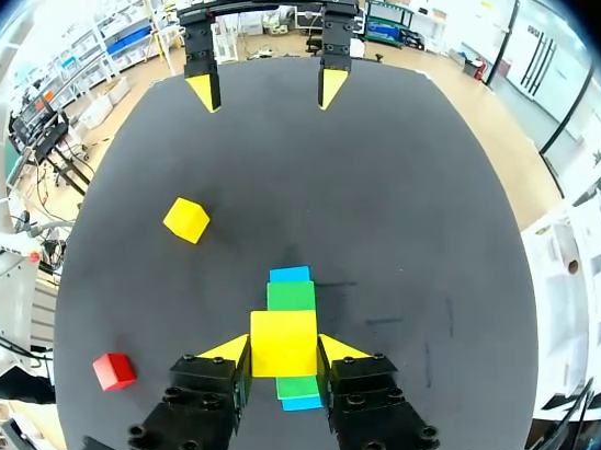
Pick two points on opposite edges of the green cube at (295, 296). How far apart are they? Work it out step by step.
Real span ≈ 2.8 cm
Opposite edges: (268, 296), (314, 296)
Apparent span = 314 − 268 = 46 px
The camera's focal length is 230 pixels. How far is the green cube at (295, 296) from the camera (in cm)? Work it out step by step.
Distance = focal length × real span ÷ apparent span = 230 × 2.8 ÷ 46 = 14.0 cm
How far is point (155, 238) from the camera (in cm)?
22.5
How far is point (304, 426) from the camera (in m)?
0.157
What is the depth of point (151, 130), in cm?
29.9
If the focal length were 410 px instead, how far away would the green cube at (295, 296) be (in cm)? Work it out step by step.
Distance = focal length × real span ÷ apparent span = 410 × 2.8 ÷ 46 = 25.0 cm
